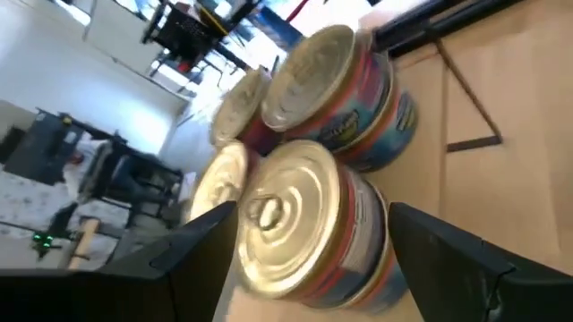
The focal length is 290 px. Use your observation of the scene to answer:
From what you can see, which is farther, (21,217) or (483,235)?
(21,217)

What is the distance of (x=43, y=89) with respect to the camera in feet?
10.65

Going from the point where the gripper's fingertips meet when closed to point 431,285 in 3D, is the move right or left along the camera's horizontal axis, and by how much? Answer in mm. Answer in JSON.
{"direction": "right", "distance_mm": 30}

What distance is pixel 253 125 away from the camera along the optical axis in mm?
234

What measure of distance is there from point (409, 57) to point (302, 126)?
363 mm

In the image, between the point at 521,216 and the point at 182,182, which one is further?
the point at 182,182

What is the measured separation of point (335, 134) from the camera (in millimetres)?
184

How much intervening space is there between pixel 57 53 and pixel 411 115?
431.6 cm

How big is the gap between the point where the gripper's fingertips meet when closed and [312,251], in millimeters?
34

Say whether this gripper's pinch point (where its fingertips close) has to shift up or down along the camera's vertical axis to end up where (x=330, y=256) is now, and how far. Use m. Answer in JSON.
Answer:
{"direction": "down", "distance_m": 0.024}

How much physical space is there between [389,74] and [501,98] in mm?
215

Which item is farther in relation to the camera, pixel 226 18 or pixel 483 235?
pixel 226 18

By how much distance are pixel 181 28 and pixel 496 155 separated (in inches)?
94.99

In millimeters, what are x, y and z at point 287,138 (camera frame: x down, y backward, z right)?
(-17, -194, -1)

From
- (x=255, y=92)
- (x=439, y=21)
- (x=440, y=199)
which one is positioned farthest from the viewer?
(x=439, y=21)

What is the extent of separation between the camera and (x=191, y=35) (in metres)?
2.27

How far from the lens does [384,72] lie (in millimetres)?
194

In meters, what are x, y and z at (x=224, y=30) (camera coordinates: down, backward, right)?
(-1.034, -2.243, -0.503)

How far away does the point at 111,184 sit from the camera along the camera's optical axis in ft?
8.55

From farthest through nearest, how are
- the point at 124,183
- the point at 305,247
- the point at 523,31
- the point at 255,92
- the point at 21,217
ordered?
1. the point at 21,217
2. the point at 124,183
3. the point at 523,31
4. the point at 255,92
5. the point at 305,247

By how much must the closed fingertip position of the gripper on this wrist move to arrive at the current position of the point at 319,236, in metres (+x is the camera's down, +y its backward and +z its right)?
(0.015, -0.026, 0.004)

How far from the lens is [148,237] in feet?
8.57

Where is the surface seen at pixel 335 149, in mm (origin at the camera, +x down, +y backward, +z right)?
(-9, -194, 31)

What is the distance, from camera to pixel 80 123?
230.6 cm

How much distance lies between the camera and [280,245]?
152 millimetres

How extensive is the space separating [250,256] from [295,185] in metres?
0.05

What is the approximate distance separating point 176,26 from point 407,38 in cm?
219.3
